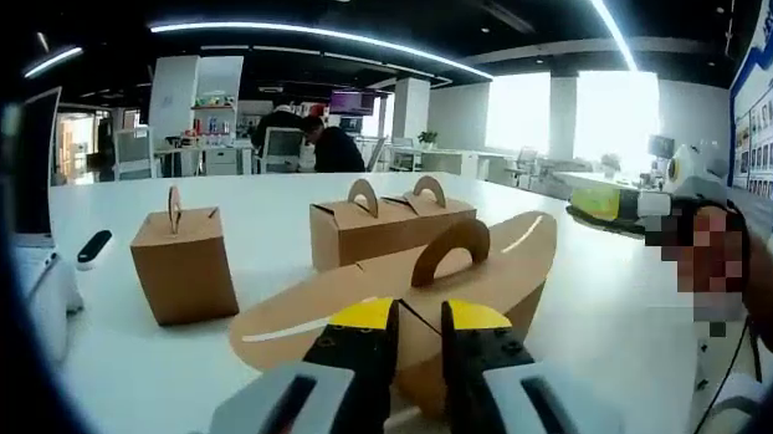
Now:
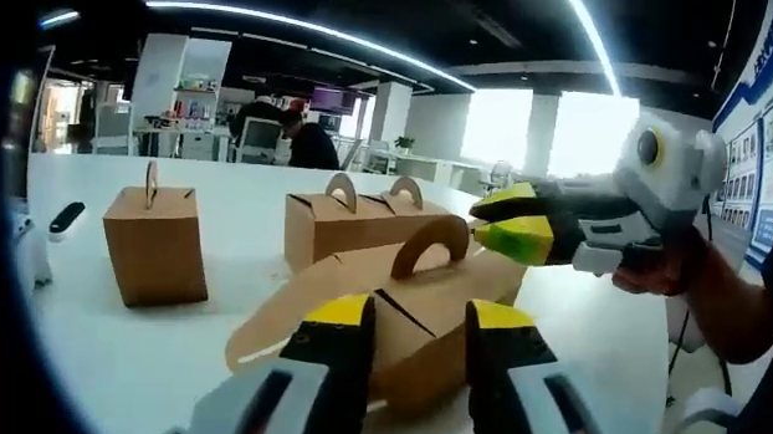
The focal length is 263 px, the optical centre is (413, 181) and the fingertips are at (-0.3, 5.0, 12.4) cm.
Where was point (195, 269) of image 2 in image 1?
[224, 285]
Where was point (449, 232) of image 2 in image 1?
[468, 236]
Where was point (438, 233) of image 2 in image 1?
[456, 238]
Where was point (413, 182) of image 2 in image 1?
[434, 180]
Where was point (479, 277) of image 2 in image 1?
[501, 279]
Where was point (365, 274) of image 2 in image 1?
[387, 281]
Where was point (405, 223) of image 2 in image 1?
[428, 224]
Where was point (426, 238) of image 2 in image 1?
[445, 244]
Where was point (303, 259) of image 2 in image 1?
[330, 266]
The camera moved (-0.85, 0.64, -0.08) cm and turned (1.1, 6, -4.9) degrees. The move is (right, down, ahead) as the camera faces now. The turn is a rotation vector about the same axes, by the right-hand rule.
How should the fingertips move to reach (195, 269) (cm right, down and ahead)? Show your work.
Match in image 1: (224, 285)
Lens distortion: too large to triangulate
Depth by eye ~ 15.6 cm
Right of the camera ~ -18.4 cm
Down from the camera ~ 7.5 cm
From the fingertips = (right, down, depth) - fingertips = (-18.4, 7.5, 15.6) - (-0.3, 5.0, 12.4) = (-18.1, 2.5, 3.2) cm
Is that point where the fingertips would close? no
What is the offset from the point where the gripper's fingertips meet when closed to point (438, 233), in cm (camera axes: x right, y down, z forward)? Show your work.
Match in image 1: (456, 238)
Lens distortion: too large to triangulate
Depth by eye ~ 16.5 cm
Right of the camera = (x - centre x) * depth / focal length = (438 - 413) * 16.5 / 263 = 1.6 cm
Down from the camera = (y - centre y) * depth / focal length = (233 - 181) * 16.5 / 263 = 3.3 cm
From the fingertips = (right, down, depth) - fingertips = (1.6, 3.3, 16.5) - (-0.3, 5.0, 12.4) = (1.9, -1.7, 4.1) cm
Is that point where the fingertips would close? no
